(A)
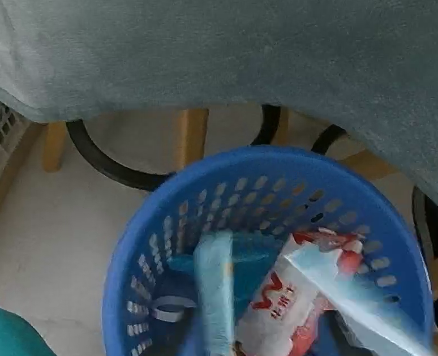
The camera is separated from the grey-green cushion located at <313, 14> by thirteen centimetres.
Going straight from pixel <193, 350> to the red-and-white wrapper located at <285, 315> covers twenty centimetres.
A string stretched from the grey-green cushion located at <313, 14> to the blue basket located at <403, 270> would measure twenty-two centimetres.
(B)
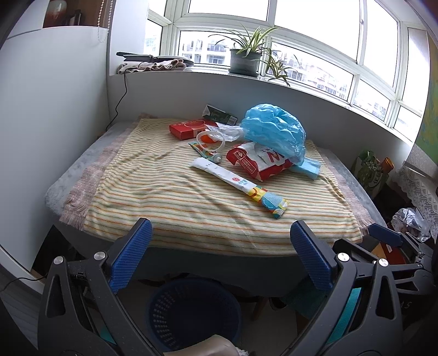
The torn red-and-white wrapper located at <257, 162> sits thirty-three centimetres from the camera.
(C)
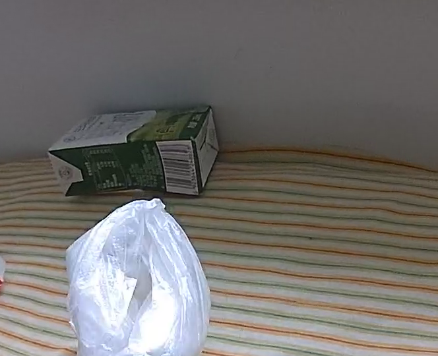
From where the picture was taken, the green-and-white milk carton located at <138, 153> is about twenty-five centimetres away.
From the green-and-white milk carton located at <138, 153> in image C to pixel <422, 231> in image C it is eighteen centimetres.
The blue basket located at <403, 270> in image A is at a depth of twenty-five centimetres.
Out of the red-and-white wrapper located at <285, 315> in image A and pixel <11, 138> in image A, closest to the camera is the red-and-white wrapper located at <285, 315> in image A.
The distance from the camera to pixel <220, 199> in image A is twenty-eight centimetres.
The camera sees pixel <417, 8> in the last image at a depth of twenty centimetres.
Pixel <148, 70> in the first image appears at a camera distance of seventeen centimetres.
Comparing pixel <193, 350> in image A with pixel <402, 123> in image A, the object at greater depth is pixel <402, 123> in image A.
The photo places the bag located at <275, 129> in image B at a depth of thirty-three centimetres.
